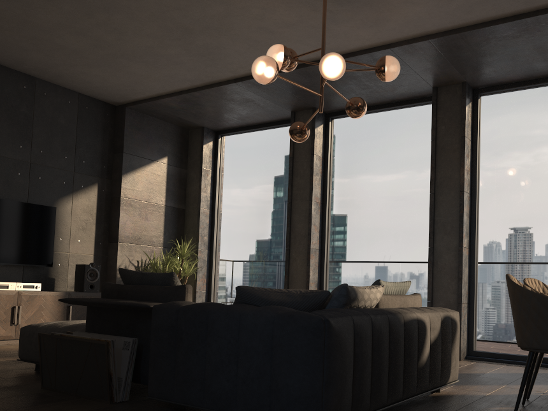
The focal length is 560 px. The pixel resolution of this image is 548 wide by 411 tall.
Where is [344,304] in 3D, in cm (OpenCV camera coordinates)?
(38, 54, 303)

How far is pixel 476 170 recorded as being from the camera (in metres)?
6.24

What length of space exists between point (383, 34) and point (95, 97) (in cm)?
396

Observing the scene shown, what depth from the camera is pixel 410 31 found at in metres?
5.23

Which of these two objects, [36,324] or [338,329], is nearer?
[338,329]

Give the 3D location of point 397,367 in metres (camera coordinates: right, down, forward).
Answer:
(0.67, 0.89, 3.00)

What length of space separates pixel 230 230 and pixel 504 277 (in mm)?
3881

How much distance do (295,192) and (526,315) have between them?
4.39 m

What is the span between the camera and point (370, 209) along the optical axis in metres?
6.97

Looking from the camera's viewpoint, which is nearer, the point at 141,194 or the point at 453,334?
the point at 453,334

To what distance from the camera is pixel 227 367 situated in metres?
2.69

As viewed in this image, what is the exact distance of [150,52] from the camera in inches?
236

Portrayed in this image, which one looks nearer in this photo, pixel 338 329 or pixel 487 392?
pixel 338 329

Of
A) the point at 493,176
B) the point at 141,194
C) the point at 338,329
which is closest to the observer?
the point at 338,329

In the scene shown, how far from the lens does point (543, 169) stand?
19.3 ft

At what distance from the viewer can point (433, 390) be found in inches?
138

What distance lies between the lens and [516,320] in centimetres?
324

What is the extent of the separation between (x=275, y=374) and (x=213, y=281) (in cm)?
585

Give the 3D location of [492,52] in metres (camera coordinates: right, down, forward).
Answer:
(2.08, -1.45, 5.46)

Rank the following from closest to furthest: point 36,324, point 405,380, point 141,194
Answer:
point 405,380 < point 36,324 < point 141,194

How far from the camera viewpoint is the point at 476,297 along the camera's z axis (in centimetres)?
606

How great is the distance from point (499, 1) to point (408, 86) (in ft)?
6.04

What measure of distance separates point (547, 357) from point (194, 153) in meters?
5.46
